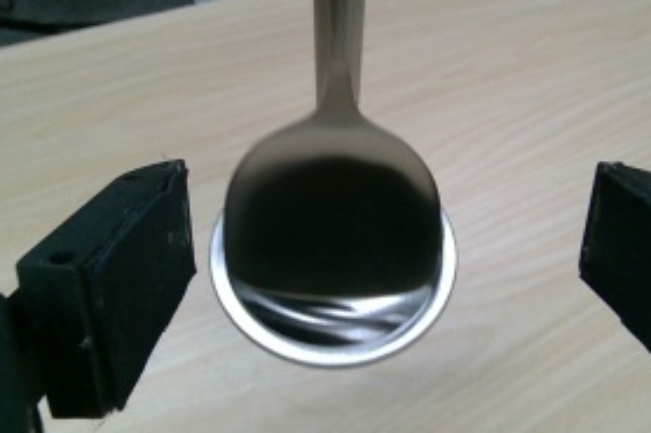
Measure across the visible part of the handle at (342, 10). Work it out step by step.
Real span ≈ 1.7 cm
Endpoints: (314, 10), (361, 10)
Span in the image = 361 − 314 = 47 px
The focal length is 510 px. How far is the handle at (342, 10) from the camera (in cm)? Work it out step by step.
Depth = focal length × real span / span in the image = 510 × 1.7 / 47 = 18.4 cm
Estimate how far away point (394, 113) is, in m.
0.381
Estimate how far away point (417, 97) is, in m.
0.394
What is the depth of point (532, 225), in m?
0.326
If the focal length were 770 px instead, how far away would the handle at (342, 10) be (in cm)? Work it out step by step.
Depth = focal length × real span / span in the image = 770 × 1.7 / 47 = 27.9 cm
